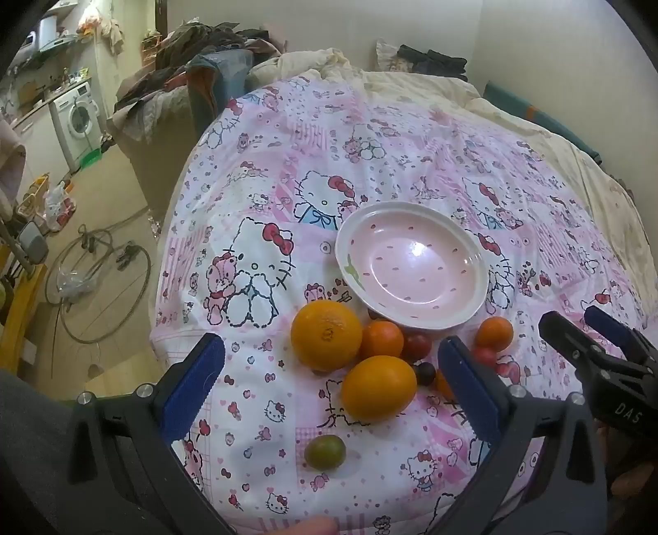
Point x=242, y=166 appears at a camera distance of 38 cm.
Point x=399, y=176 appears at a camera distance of 43 cm.
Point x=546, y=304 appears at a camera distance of 28 cm.
